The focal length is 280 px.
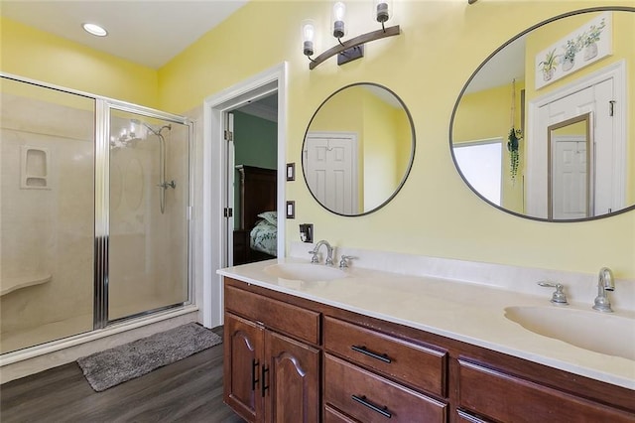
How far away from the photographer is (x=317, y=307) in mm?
1042

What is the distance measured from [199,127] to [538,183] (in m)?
2.62

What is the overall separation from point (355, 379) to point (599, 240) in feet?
3.11

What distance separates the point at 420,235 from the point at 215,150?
1996 millimetres

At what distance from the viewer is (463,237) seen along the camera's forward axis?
1215 mm

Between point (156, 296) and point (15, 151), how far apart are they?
5.53 feet

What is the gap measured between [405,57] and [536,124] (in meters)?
0.67

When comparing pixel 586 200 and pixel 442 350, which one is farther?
pixel 586 200

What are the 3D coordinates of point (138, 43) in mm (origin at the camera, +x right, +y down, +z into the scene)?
(-1745, -1639, 2703)

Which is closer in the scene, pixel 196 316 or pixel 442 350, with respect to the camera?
pixel 442 350

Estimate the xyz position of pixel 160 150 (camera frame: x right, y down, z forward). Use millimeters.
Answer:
(-1644, -638, 2900)

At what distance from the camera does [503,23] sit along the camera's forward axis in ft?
3.69

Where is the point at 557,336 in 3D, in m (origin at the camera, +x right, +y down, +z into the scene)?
(0.76, 0.39, 0.88)

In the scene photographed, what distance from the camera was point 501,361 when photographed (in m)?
0.66

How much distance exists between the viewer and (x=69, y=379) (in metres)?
1.79

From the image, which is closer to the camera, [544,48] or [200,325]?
[544,48]

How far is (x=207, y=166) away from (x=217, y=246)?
742 mm

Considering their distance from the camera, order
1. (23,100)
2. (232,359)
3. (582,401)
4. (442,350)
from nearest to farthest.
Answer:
(582,401), (442,350), (232,359), (23,100)

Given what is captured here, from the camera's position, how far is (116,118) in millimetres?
2486

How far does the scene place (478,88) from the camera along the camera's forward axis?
3.86 feet

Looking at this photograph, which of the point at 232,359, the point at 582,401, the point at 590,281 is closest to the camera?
the point at 582,401

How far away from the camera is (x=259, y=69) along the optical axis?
2.11 metres

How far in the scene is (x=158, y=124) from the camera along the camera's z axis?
2.78m
